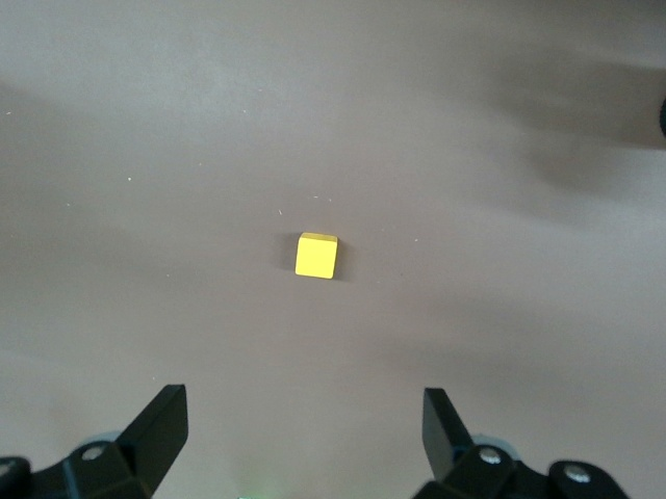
Compute the distance along the gripper's forward axis from the finger tips to the yellow block located at 317,248.

Roughly 366 mm ahead of the tips.

Give the up/down error between the gripper's forward axis and the yellow block located at 317,248, measured in the wrist camera view.

That's 20 mm up, gripper frame.

